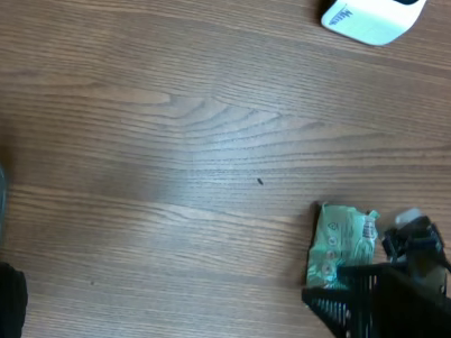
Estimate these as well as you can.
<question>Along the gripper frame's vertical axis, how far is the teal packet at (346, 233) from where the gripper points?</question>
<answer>down 7.1 in</answer>
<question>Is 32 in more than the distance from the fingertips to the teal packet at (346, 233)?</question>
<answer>yep</answer>
